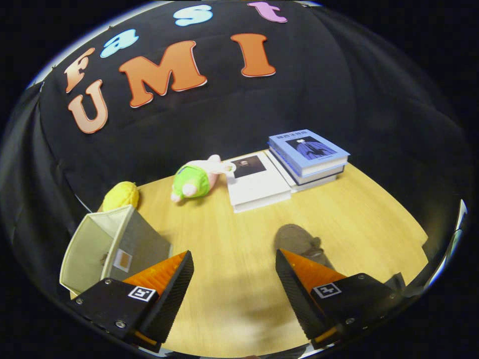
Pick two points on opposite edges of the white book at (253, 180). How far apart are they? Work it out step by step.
Physical size ~ 16.2 cm
Edges: (227, 188), (280, 173)
Size in the image = sqrt((280 - 227)**2 + (188 - 173)**2) = 55 px
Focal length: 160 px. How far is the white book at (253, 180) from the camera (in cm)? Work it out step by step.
Distance from the camera = focal length * physical size / size in the image = 160 * 16.2 / 55 = 47.1 cm
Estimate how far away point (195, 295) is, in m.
0.242
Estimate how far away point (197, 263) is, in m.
0.312
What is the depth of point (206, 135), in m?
0.704
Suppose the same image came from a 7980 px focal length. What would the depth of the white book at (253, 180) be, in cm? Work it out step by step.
Distance from the camera = focal length * physical size / size in the image = 7980 * 16.2 / 55 = 2350.5 cm
